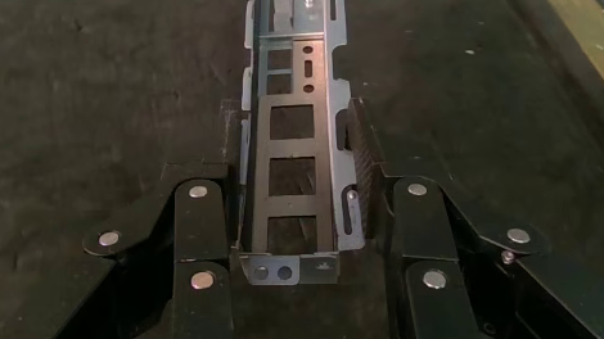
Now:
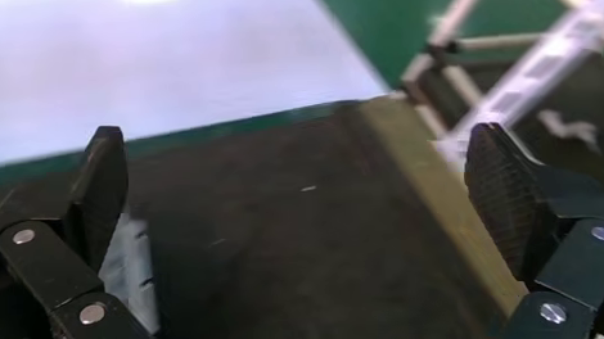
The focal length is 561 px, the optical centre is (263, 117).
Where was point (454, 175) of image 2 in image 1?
out of view
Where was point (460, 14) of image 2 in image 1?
out of view
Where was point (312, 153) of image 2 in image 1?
[475, 18]
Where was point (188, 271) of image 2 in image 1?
hidden
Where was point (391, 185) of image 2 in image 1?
[563, 64]
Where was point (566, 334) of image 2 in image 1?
on the gripper
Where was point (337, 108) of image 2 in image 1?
out of view
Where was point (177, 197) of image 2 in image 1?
hidden
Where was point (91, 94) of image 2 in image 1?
out of view
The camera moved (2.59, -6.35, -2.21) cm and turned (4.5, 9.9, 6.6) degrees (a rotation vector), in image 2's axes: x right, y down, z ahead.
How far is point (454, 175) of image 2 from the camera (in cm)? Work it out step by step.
Same point in image 1: out of view, so can't triangulate
Depth ~ 37.4 cm
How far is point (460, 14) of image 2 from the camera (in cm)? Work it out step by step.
Same point in image 1: out of view, so can't triangulate
Depth ~ 110.9 cm
